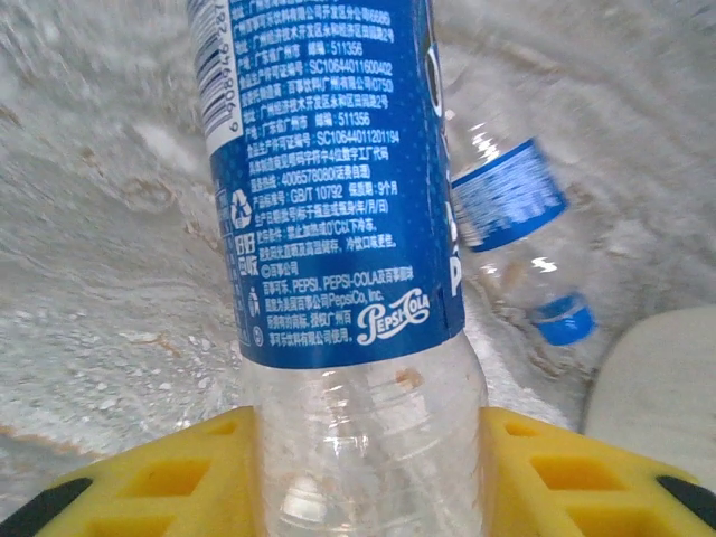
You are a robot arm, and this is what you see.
What's the camera depth reading for the point at (371, 374)?
2.9 inches.
What's the camera depth reading for the point at (269, 130)?
2.8 inches.
What's the camera depth reading for the point at (388, 403)?
3.0 inches.
